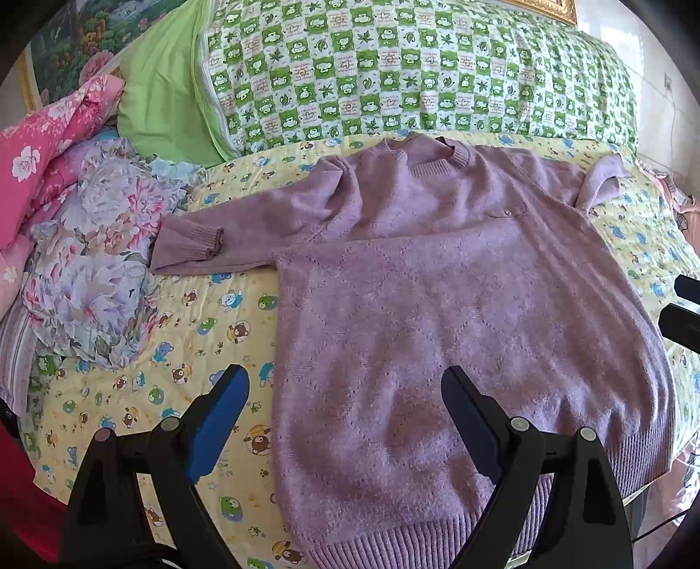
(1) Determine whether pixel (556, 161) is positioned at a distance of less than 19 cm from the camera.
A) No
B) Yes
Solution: A
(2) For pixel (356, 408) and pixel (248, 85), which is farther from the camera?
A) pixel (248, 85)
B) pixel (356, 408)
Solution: A
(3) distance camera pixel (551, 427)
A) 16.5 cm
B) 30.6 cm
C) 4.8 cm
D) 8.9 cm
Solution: A
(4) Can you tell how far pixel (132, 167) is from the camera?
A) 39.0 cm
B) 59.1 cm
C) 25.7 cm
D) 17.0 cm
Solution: A
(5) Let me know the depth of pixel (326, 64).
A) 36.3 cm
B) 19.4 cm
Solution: A
